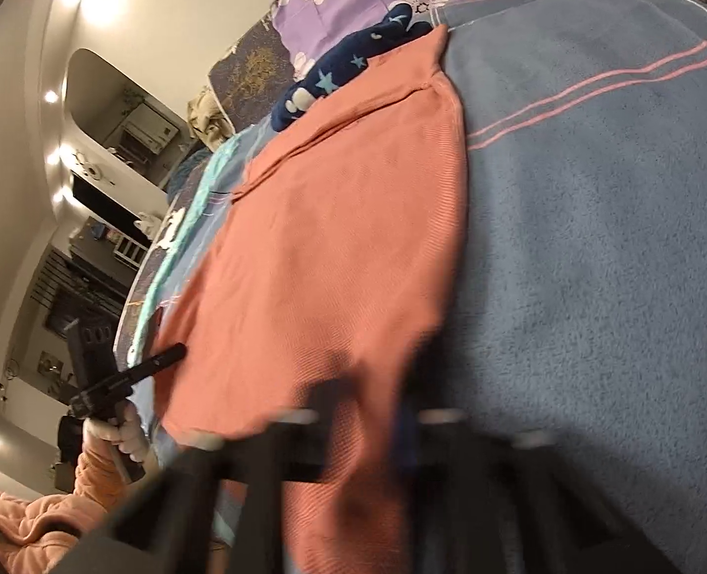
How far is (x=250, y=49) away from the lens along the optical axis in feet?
3.46

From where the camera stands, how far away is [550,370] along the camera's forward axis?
0.09 metres

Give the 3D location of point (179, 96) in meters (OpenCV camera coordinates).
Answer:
(-1.148, -1.228, 1.454)

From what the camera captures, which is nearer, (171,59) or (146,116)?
(171,59)

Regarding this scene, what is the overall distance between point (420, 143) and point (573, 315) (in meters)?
0.15

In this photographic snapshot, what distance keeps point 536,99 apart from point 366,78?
0.959ft

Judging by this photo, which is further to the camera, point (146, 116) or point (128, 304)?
point (146, 116)

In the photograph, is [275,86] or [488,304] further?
[275,86]

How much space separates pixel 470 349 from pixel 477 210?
6.9 centimetres

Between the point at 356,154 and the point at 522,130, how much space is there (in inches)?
5.71

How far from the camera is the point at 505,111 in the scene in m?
0.15

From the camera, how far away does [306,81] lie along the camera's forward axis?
498mm

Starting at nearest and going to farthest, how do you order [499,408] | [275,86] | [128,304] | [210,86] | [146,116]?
[499,408] < [128,304] < [275,86] < [210,86] < [146,116]

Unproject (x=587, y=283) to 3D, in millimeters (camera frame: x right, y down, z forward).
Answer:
(85, -1, 87)

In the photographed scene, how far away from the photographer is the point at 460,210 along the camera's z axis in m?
0.14

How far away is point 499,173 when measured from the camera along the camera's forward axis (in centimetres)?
13.8

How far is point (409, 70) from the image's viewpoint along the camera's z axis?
0.28 metres

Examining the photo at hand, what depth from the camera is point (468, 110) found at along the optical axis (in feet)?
0.59

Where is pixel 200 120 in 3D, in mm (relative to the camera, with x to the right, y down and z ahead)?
(-852, -904, 1340)

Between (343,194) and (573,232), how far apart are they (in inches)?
6.52

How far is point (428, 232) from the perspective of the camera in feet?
0.49

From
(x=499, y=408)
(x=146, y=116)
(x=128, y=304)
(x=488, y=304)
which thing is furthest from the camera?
(x=146, y=116)

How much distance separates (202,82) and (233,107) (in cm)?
43.2
